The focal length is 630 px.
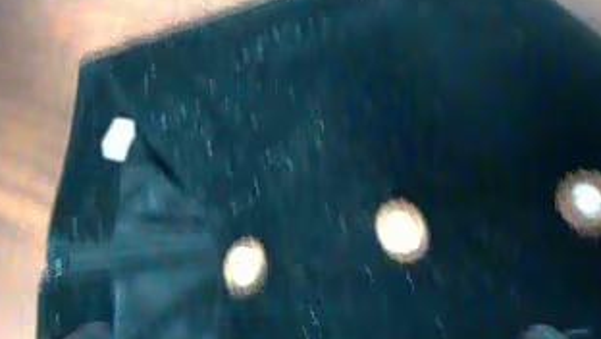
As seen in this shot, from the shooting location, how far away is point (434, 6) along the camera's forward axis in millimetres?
309

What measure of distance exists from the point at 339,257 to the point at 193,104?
4.45 inches

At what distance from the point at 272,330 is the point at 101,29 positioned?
0.710ft

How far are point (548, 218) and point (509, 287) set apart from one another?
0.110 feet

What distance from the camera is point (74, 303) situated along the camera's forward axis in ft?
1.049

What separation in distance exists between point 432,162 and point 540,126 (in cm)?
5.0

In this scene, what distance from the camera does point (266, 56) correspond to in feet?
1.031

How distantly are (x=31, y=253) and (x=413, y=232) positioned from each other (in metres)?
0.206

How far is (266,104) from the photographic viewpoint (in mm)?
304

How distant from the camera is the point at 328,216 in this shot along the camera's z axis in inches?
10.89

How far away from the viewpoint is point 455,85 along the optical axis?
11.15 inches

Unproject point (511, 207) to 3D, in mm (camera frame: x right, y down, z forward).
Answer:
(89, 16, 260)

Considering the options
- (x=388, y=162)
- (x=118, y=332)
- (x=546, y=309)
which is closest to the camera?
(x=546, y=309)

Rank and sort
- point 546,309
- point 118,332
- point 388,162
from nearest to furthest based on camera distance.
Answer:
point 546,309, point 388,162, point 118,332

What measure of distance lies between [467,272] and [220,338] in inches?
4.38

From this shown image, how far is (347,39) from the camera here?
30.6 centimetres

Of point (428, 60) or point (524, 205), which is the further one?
point (428, 60)

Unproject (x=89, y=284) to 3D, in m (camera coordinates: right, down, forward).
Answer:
(-0.106, 0.058, 0.320)

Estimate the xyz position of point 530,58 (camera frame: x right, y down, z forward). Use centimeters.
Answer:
(10.8, -5.2, 28.6)

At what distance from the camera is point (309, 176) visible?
28.6cm

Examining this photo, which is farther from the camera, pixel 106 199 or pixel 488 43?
pixel 106 199

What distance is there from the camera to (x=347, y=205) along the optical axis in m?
0.275

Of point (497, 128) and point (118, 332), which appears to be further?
point (118, 332)
